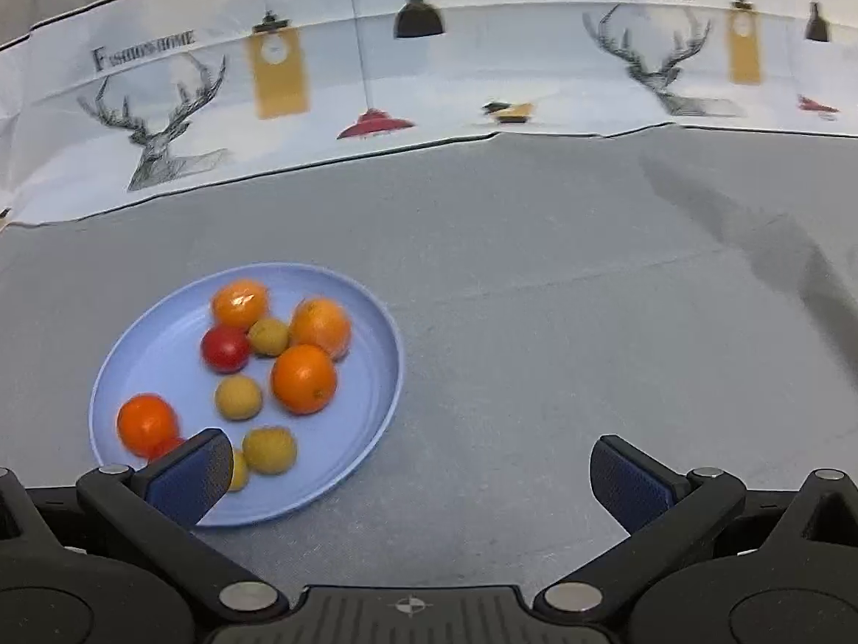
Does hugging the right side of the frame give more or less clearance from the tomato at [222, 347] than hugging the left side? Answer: More.
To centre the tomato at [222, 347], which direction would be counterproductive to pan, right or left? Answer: Right.
